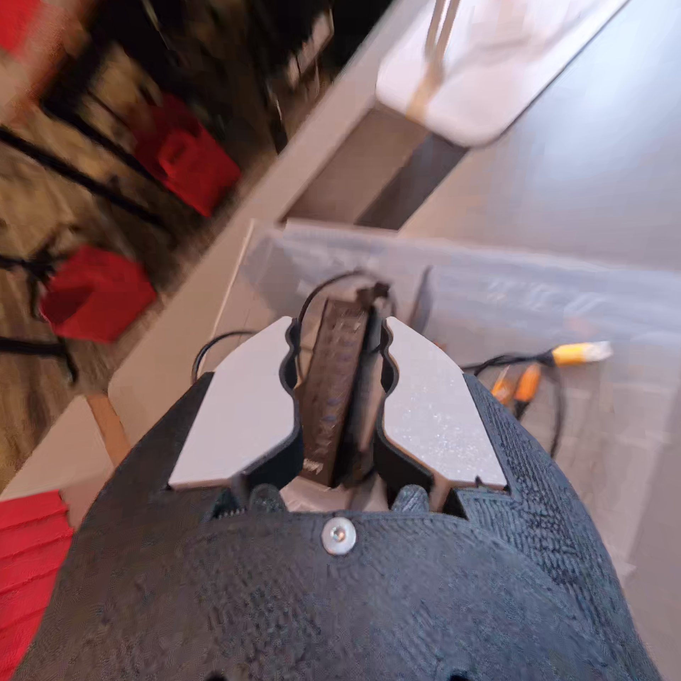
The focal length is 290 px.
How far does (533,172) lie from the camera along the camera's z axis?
25.3 centimetres

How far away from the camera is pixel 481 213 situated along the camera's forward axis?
26.5cm

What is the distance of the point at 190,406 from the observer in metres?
0.080

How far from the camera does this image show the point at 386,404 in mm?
82

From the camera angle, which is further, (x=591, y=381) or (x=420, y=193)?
(x=420, y=193)

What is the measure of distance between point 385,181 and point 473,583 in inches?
13.27

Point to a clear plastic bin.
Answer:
[516,280]

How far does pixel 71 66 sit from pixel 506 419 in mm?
1567

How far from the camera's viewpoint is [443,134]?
289mm

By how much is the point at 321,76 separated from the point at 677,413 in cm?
176.4

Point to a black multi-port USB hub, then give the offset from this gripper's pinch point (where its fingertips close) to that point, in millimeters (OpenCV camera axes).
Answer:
(333, 387), offset (-6, 51, 111)

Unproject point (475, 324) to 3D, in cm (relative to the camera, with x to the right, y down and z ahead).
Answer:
(11.7, -1.4, 24.9)

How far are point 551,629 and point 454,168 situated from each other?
0.330m

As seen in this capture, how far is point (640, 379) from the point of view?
0.206m

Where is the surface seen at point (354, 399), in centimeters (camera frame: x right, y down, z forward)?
(1.4, 5.5, 26.9)

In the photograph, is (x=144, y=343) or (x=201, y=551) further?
(x=144, y=343)

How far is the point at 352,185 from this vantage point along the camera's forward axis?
322 millimetres

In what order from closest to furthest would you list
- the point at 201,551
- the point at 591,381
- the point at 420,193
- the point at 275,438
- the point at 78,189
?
1. the point at 201,551
2. the point at 275,438
3. the point at 591,381
4. the point at 420,193
5. the point at 78,189

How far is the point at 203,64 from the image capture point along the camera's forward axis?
1603 millimetres
